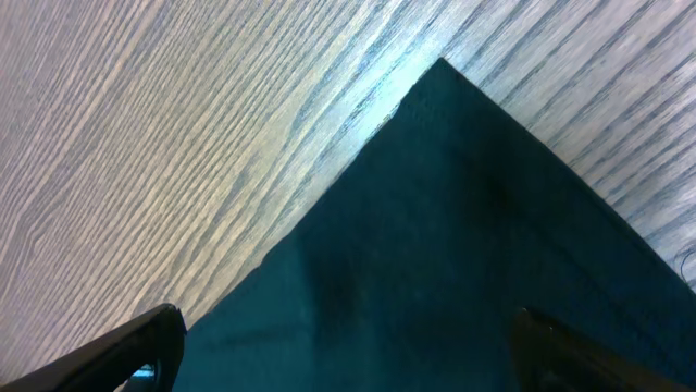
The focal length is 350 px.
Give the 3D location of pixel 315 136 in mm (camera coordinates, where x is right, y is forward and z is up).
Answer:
(-13, 153, 25)

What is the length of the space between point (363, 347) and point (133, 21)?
197 millimetres

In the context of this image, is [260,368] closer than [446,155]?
No

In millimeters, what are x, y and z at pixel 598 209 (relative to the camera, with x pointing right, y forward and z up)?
(87, 120, -5)

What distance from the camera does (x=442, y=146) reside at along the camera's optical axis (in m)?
0.135

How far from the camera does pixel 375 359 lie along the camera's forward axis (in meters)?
0.156

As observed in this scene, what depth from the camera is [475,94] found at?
0.129 meters

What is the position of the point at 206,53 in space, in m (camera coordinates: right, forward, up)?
(-0.066, 0.167, 0.067)

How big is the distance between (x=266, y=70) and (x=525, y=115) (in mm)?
108

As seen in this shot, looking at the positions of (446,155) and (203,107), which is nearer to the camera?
(446,155)

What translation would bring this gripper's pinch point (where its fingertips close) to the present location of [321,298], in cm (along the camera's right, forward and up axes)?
(-1.1, 6.6, -1.3)

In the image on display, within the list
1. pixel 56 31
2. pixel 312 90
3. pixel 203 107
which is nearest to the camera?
pixel 312 90

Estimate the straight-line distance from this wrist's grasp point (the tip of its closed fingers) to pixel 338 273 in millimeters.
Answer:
62

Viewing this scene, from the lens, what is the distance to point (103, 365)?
0.065 m

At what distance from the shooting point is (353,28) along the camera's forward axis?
14.2 cm

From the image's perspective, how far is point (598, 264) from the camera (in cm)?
12.2

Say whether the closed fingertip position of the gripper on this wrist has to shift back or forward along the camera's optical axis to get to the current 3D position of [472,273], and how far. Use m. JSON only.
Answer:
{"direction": "forward", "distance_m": 0.042}

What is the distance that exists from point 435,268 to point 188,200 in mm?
126

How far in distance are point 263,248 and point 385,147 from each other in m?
0.076

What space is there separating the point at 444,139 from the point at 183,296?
15.7 cm

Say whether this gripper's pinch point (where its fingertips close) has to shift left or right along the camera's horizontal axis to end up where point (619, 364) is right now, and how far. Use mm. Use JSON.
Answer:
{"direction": "right", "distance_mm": 49}

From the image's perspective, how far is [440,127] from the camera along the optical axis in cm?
13.5

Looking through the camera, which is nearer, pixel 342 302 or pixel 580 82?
pixel 580 82

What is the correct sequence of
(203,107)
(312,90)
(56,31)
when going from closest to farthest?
(312,90) < (203,107) < (56,31)

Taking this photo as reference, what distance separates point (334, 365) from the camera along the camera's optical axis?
163 millimetres

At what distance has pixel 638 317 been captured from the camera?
0.393 feet

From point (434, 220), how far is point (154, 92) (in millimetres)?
153
